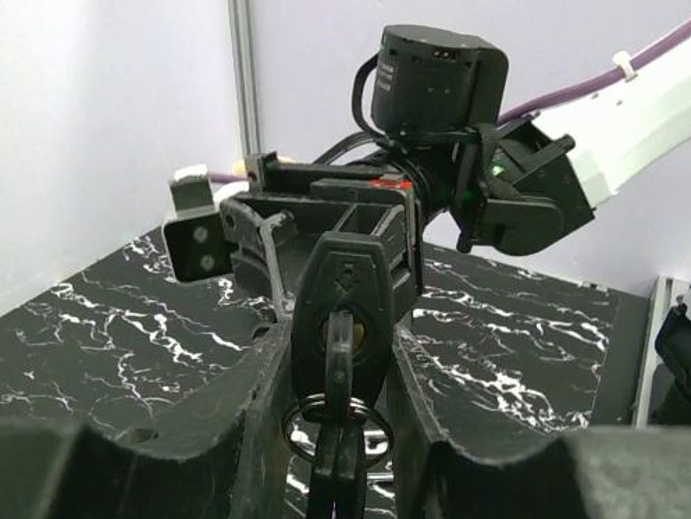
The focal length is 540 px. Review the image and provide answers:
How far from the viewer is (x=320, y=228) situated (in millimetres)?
257

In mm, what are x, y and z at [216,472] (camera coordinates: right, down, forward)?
(-10, 17, 43)

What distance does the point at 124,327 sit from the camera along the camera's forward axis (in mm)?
684

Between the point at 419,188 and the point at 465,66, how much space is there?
6.8 cm

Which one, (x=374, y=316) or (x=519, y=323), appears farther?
(x=519, y=323)

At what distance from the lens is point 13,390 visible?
23.34 inches

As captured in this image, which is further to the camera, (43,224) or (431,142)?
(43,224)

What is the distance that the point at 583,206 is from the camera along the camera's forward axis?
32.8 centimetres

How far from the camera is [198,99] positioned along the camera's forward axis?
0.911 metres

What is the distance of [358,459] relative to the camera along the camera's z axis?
0.116m

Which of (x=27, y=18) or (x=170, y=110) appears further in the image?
(x=170, y=110)

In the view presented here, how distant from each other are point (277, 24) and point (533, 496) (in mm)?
969

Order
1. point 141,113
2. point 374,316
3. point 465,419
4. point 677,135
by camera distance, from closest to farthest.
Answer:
1. point 465,419
2. point 374,316
3. point 677,135
4. point 141,113

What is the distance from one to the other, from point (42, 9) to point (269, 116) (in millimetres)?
420

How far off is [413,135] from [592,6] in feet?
1.716

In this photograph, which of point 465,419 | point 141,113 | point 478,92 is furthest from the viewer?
point 141,113

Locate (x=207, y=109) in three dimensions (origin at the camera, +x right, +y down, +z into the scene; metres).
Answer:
(-0.237, -0.258, 0.937)

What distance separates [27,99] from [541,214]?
632mm

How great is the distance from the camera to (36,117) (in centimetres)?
67.5

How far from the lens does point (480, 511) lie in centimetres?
4.6

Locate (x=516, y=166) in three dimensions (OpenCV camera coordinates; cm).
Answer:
(10.3, -5.6, 32.5)

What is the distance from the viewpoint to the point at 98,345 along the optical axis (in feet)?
2.151

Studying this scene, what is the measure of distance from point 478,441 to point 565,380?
1.969 feet
